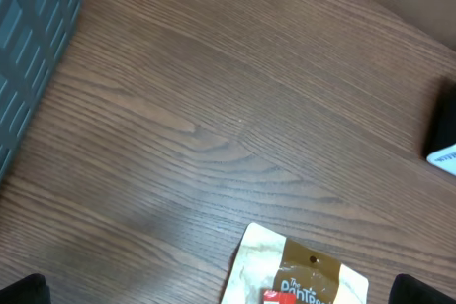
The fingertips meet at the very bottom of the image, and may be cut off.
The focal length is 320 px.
The gripper's remaining advance to be level with the packet seen at (277, 265) is 18.2 cm.
The lateral correction needed for the packet seen at (277, 265) is to the right.
